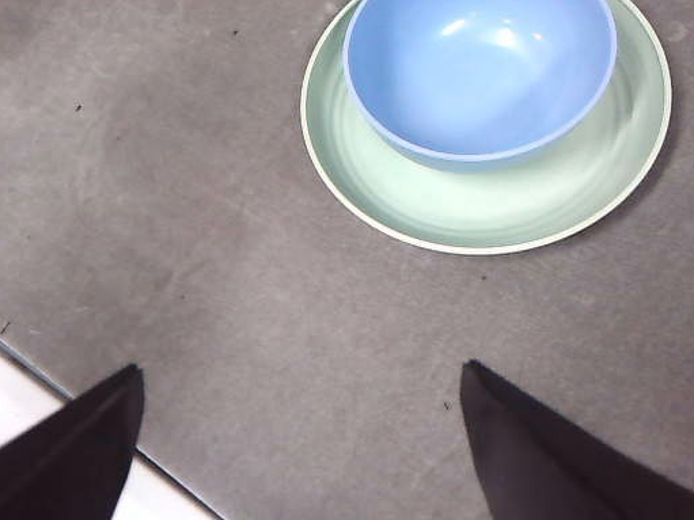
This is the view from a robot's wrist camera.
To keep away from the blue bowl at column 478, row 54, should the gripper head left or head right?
Left
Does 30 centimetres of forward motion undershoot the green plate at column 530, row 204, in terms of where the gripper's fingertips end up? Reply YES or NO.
NO
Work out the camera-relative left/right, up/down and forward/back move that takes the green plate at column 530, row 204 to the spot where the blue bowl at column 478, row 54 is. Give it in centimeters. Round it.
2 centimetres to the left, 10 centimetres up, 4 centimetres forward
